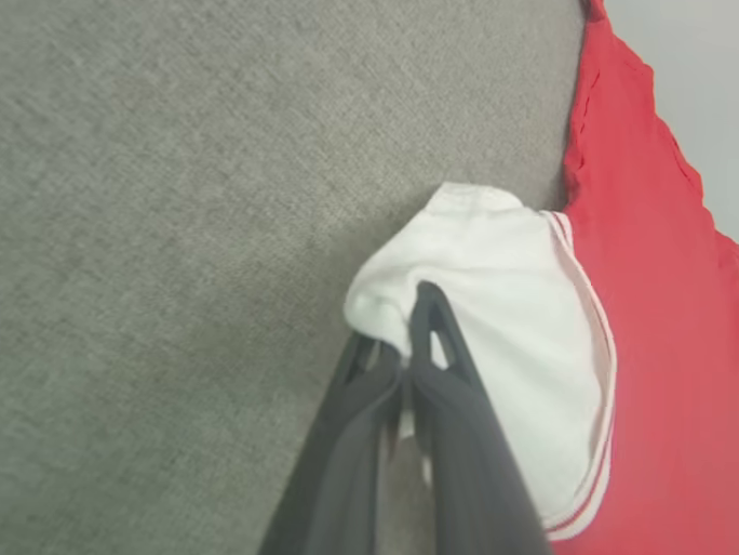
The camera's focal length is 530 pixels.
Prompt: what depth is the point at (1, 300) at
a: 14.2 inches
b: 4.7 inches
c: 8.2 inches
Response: b

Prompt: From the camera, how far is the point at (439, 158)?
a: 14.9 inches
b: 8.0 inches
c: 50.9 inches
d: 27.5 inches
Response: b

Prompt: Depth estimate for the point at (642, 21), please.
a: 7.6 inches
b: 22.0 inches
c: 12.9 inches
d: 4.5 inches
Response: b

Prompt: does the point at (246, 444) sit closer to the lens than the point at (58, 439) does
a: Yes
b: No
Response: b

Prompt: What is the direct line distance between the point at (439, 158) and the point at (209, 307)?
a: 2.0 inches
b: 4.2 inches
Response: b

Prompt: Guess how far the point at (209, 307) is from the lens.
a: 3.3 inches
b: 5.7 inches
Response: b

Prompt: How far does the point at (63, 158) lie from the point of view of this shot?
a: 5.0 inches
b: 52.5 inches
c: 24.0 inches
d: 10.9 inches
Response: a

